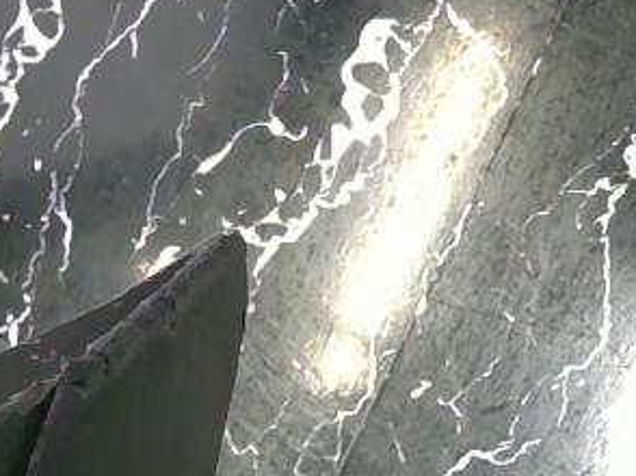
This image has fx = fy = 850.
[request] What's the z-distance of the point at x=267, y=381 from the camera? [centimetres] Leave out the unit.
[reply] 33.6
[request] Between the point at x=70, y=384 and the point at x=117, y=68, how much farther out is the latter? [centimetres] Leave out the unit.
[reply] 26.3
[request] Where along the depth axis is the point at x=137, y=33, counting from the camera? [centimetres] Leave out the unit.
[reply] 34.8
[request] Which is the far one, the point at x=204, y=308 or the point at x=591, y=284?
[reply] point at x=591, y=284
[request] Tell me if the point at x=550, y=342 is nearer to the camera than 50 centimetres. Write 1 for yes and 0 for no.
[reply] 1
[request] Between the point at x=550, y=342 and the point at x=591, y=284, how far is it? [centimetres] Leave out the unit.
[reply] 2.5
